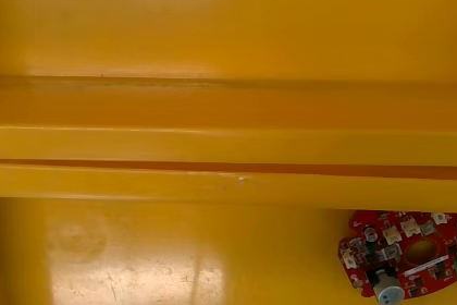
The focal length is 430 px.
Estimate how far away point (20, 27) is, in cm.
22.0
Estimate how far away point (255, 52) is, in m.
0.224
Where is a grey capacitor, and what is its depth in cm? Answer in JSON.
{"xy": [386, 290], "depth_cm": 24.3}
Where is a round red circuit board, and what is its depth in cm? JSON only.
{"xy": [423, 254], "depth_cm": 25.7}
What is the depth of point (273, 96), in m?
0.212
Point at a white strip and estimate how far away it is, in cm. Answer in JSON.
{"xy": [408, 273], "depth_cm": 25.8}
